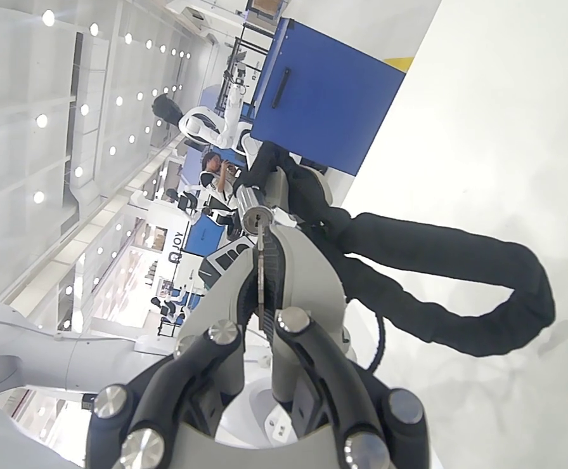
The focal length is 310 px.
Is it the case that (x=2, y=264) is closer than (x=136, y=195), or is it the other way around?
(x=2, y=264)

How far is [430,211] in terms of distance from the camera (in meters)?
0.45

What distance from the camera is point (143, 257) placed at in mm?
5277

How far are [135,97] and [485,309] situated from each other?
6.72 metres

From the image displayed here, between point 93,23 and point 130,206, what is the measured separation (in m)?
2.88

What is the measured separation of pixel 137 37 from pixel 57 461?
6.74m

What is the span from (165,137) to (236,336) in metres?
6.76

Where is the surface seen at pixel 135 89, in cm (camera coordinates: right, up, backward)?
(-280.2, 279.1, -561.3)

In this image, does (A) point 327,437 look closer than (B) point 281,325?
Yes

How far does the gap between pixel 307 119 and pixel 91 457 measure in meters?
1.06

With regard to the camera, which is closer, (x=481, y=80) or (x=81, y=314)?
(x=481, y=80)

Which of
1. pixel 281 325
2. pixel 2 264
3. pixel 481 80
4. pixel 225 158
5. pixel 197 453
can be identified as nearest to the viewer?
pixel 197 453

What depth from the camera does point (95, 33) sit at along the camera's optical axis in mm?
4283

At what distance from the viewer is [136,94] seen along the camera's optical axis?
5.67m

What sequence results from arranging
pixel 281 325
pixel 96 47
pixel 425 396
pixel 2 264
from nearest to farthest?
pixel 281 325, pixel 425 396, pixel 2 264, pixel 96 47

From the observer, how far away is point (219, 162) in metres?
2.38

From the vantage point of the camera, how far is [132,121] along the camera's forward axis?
578.6cm

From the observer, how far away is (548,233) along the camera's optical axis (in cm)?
29.8

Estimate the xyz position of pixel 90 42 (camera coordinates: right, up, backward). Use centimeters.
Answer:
(-285.8, 289.9, -426.1)

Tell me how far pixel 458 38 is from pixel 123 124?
250.68 inches

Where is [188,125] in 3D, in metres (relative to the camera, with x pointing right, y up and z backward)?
(-0.553, 0.652, -1.788)

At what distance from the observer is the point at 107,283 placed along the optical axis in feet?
16.23

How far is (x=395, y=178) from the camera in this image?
552 millimetres
